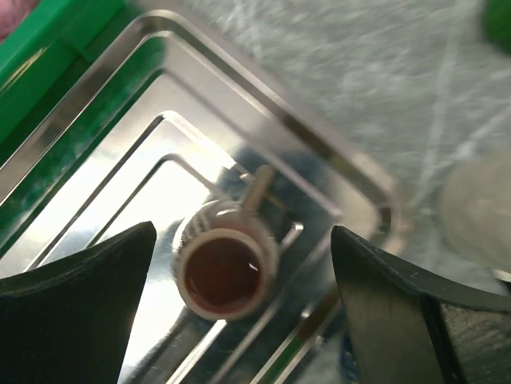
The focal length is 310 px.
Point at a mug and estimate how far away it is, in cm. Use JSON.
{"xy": [224, 248], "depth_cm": 14.1}
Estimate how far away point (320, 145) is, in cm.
22.8
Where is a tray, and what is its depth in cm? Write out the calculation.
Pixel: (203, 118)
Edges: (53, 110), (329, 338)
Size in the image = sqrt((329 - 53)**2 + (338 - 110)**2) = 358 px
True size ~ 25.5 cm
Depth = focal length * true size / size in the image = 310 * 25.5 / 358 = 22.1 cm
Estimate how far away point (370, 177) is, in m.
0.226
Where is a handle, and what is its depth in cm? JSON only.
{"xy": [265, 174], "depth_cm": 21.8}
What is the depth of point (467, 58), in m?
0.241
